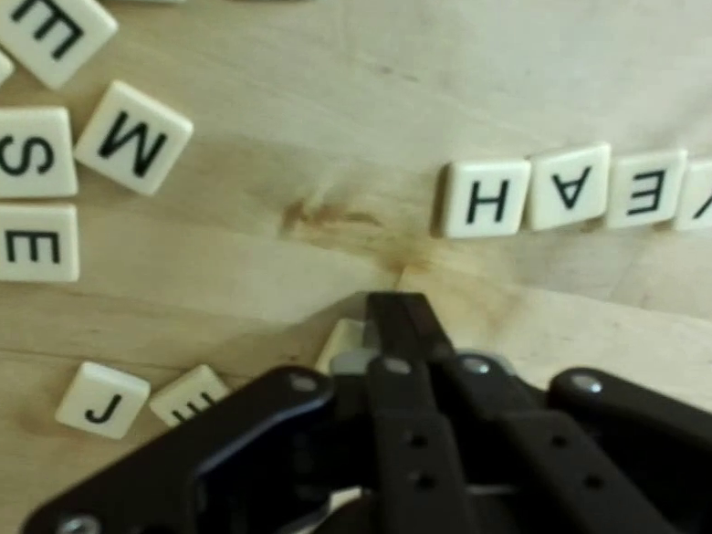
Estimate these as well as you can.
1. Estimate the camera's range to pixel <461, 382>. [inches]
5.0 in.
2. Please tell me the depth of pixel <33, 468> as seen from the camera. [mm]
175 mm.
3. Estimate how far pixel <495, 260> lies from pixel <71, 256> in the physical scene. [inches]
4.1 in.
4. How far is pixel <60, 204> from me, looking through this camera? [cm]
13.9 cm.
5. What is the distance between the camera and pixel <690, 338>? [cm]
20.7 cm.
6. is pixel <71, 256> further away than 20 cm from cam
No.
